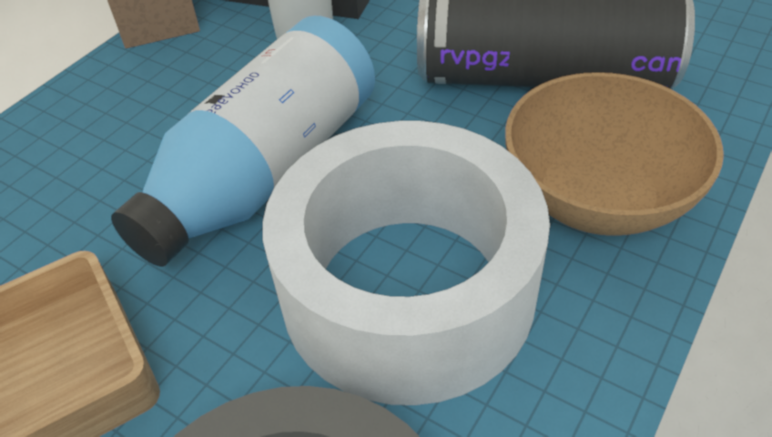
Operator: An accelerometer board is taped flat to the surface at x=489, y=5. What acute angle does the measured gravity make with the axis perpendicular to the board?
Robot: 25 degrees.
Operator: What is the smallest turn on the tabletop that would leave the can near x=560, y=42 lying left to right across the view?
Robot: 7 degrees.
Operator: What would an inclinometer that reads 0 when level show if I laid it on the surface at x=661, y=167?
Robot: 48 degrees.
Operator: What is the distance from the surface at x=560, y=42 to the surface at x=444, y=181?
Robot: 0.10 metres.
